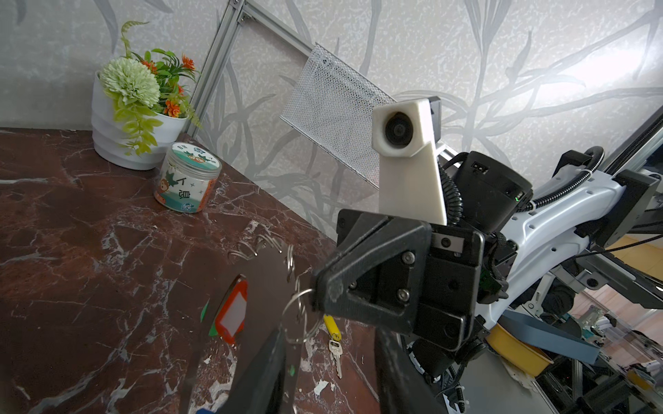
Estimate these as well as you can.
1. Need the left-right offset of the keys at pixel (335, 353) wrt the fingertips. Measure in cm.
Best guess: 1.1 cm to the right.
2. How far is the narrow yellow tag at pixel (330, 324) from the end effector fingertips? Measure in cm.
I estimate 33.7 cm.
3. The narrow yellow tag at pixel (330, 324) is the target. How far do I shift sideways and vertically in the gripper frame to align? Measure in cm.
Shift 0.5 cm to the right and 26.2 cm down.
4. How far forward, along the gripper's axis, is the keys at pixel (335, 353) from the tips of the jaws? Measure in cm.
16.6 cm forward.
